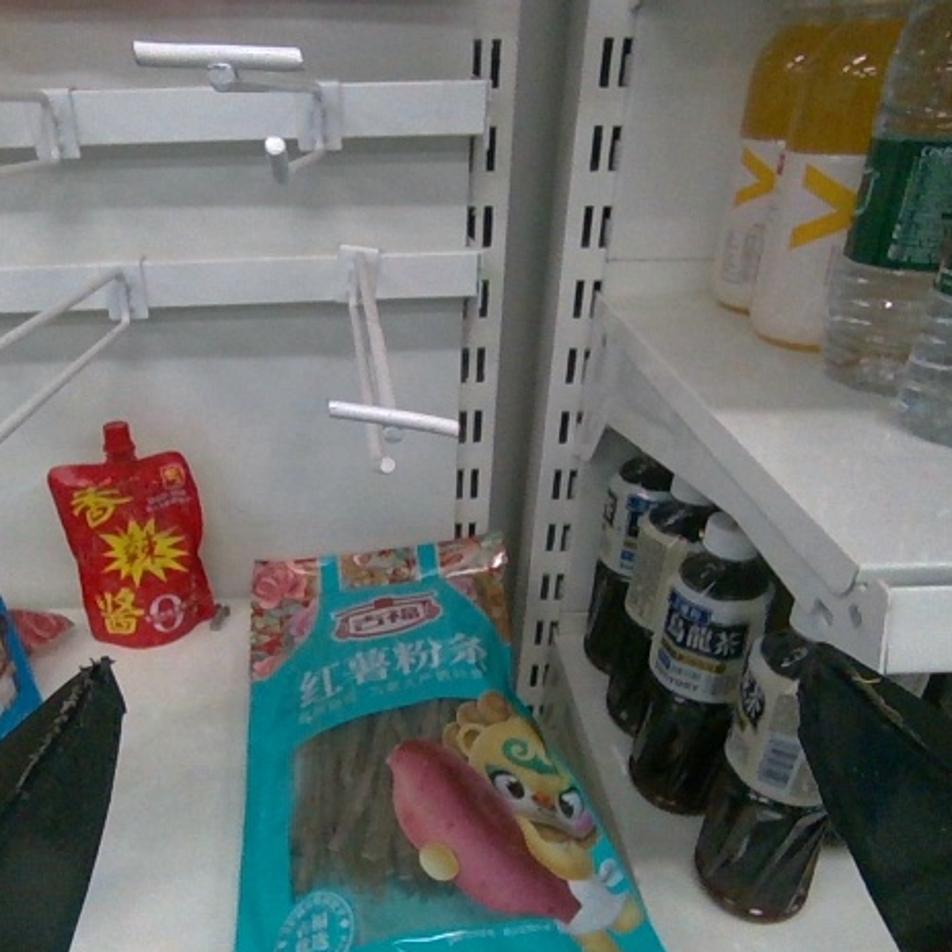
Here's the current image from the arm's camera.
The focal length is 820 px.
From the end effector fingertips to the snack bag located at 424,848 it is 34.2 cm.
